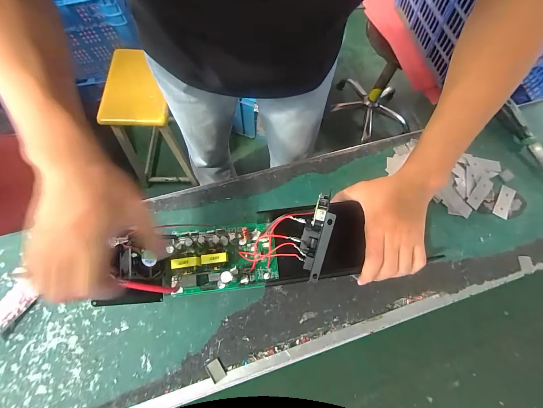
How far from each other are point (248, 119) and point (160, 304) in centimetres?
99.9

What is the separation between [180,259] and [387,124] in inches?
50.98

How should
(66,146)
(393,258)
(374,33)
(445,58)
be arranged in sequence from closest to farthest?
(66,146)
(393,258)
(445,58)
(374,33)

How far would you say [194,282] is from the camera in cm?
35.2

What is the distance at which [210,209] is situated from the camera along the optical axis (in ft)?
1.369

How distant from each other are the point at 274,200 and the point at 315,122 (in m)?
0.261

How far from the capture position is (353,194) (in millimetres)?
357

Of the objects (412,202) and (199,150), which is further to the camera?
(199,150)

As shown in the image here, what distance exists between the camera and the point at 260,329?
1.157 feet

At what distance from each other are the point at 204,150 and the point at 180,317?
0.494 m

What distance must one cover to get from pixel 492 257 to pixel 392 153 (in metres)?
0.231

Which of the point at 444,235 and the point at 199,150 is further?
the point at 199,150

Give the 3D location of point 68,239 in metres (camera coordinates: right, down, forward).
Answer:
(-0.174, 0.031, 0.219)

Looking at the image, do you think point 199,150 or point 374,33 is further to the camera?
point 374,33

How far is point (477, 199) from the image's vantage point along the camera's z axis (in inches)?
17.20

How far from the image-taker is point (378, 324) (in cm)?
36.1

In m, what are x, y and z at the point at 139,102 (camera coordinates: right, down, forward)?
(-0.440, -0.339, 0.850)

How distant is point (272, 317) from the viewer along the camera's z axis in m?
0.360

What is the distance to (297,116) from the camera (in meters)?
0.559

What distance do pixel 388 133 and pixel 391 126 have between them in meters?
0.042

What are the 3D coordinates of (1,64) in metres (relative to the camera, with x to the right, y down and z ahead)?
(-0.249, -0.128, 0.235)

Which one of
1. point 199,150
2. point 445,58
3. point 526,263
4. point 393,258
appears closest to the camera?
point 393,258

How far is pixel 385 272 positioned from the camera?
31.7 centimetres
